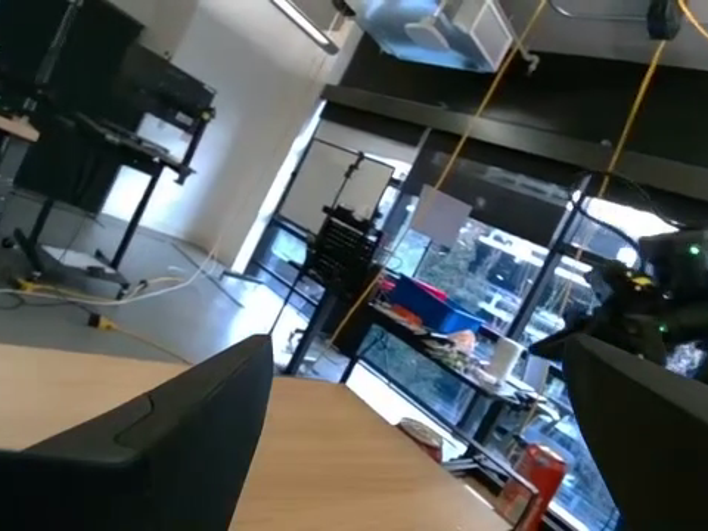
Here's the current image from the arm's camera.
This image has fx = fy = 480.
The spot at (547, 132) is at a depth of 3.61 m.
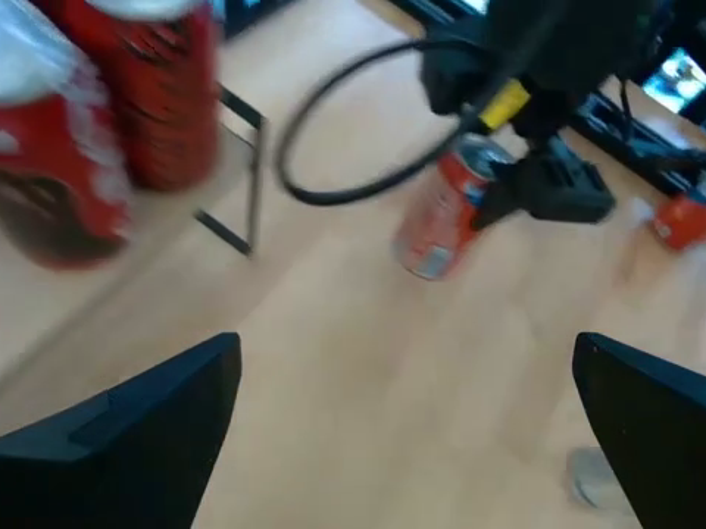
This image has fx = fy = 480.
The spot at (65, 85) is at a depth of 0.17 m.
